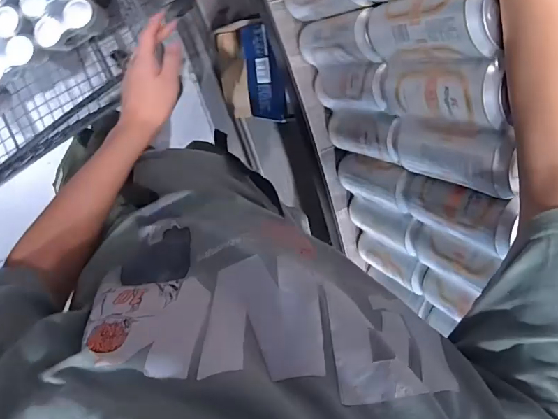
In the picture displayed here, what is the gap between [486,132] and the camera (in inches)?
13.87

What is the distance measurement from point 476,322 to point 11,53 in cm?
81.1

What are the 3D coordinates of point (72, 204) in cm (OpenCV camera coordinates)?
(-21.5, -0.4, 41.2)

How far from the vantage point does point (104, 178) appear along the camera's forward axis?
44.7 cm

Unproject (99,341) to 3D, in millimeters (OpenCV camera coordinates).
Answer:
(-104, 80, 230)

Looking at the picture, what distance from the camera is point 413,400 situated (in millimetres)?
208

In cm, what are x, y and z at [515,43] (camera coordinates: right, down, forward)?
(18.8, -12.2, 27.6)

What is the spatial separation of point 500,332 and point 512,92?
7.10 inches

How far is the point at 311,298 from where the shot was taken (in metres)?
0.271

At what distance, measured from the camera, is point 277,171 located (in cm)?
101.7

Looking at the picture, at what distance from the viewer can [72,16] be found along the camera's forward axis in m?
0.641

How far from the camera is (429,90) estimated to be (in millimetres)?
385

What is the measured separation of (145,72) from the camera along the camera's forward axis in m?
0.458

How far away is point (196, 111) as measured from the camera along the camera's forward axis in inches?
53.94

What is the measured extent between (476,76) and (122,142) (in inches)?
14.87
